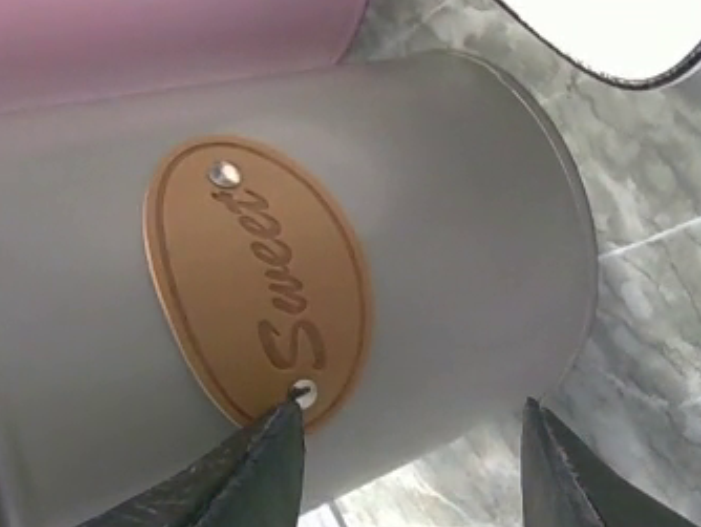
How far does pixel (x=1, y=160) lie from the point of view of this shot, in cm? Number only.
14.9
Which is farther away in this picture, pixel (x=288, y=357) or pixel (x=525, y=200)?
pixel (x=525, y=200)
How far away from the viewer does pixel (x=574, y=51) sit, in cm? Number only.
15.1
